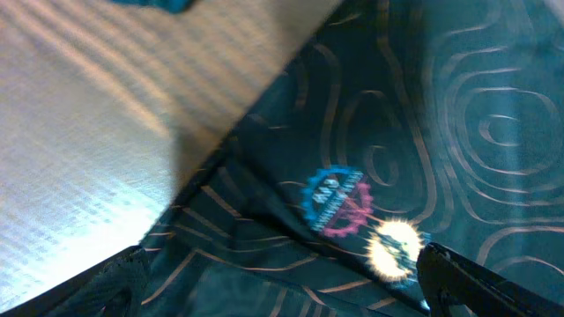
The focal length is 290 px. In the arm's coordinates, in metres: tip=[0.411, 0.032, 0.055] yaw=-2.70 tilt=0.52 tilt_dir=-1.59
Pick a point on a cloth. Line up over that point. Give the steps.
Cloth: at (390, 153)
Spot straight below the gripper: (253, 221)
Offset right in the image: about 0.084 m
Offset up in the image: about 0.039 m
Image right, in the arm's axes = (cos(yaw), sin(yaw)) = (cos(-2.70), sin(-2.70)) = (-0.904, -0.427)
Image up, in the arm's axes = (-sin(yaw), cos(yaw)) = (0.427, -0.904)
Move = offset right * image right + offset up * image up = 0.084 * (-0.904, -0.427) + 0.039 * (0.427, -0.904) = (-0.059, -0.071) m
Target = tip + move = (0.411, 0.032) + (-0.059, -0.071) = (0.352, -0.039) m
Distance to move = sqrt((-0.059)^2 + (-0.071)^2) = 0.092 m
Lined up before the move (within 0.02 m)? 0.092 >= 0.02, so no
